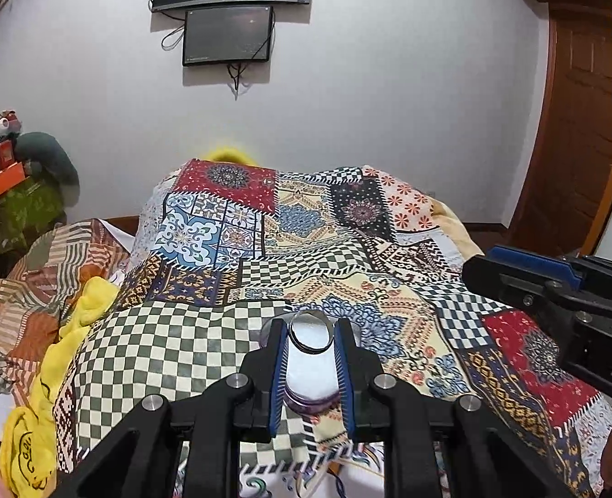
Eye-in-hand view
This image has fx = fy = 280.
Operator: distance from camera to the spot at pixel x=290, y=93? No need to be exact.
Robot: It's 121 centimetres away.
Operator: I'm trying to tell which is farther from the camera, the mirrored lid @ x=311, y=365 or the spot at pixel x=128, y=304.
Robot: The spot at pixel x=128, y=304, it's more distant.
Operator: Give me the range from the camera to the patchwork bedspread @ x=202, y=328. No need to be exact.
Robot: It's roughly 27 centimetres from the lens.
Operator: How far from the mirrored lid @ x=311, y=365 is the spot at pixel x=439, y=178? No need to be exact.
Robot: Around 171 centimetres, point to point.
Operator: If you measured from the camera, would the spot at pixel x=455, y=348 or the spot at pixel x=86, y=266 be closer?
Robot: the spot at pixel x=455, y=348
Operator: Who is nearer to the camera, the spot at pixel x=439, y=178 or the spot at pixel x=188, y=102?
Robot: The spot at pixel x=188, y=102 is nearer the lens.
